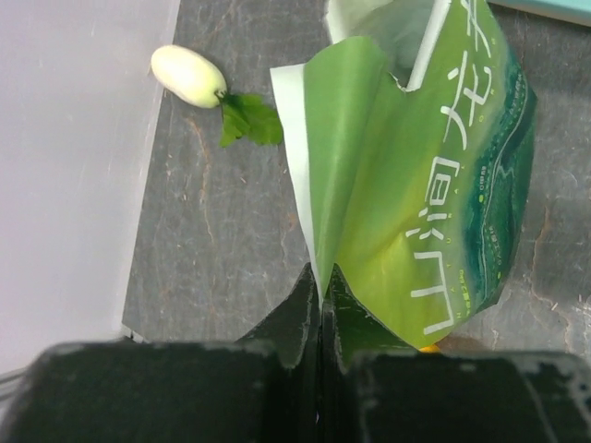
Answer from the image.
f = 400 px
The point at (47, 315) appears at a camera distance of 58 cm.
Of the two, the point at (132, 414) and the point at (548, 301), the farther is the point at (548, 301).
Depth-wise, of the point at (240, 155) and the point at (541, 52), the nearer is the point at (541, 52).
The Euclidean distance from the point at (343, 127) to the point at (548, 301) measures 32 cm.
